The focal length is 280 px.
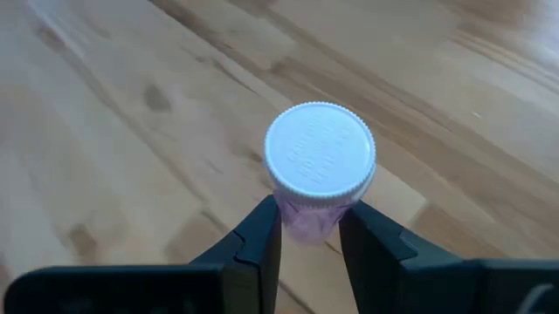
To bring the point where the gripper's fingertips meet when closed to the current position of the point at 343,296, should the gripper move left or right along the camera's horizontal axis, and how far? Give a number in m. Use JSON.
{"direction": "right", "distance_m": 0.021}

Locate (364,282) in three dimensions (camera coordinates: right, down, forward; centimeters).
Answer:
(2.2, 3.4, 7.7)

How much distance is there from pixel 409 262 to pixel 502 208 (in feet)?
0.436

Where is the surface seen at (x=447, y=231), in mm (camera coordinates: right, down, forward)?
(89, 41, 154)

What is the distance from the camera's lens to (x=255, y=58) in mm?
225

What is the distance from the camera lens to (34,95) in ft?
0.857

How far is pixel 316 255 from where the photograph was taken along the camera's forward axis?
0.162 meters

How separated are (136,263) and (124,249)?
14 millimetres

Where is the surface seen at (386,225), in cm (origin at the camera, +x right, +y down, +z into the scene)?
(2.8, 1.9, 7.8)

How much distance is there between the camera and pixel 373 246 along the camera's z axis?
0.071m

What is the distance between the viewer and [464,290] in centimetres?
4.1

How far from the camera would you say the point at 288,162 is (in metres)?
0.067

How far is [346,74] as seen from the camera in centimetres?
20.3

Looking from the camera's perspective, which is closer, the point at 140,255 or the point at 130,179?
the point at 140,255

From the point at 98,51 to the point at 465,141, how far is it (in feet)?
1.040

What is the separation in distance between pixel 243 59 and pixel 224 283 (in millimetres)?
214

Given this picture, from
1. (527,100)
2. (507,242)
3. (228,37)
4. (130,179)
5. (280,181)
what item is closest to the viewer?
(280,181)

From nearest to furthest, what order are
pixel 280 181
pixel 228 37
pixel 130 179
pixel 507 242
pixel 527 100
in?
pixel 280 181 < pixel 507 242 < pixel 527 100 < pixel 130 179 < pixel 228 37

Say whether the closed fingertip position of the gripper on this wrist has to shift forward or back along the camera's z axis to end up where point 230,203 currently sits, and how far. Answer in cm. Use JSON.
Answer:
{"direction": "forward", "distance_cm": 7.4}

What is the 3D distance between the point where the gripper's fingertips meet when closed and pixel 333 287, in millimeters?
71

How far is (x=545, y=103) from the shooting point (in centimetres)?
17.0

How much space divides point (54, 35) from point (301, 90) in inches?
10.94

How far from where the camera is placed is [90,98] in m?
0.244

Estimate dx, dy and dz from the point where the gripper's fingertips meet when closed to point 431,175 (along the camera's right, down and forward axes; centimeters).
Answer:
(7.5, -0.8, 5.8)

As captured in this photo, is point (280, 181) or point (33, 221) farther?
point (33, 221)

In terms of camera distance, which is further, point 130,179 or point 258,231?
point 130,179

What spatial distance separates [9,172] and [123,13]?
0.177 metres
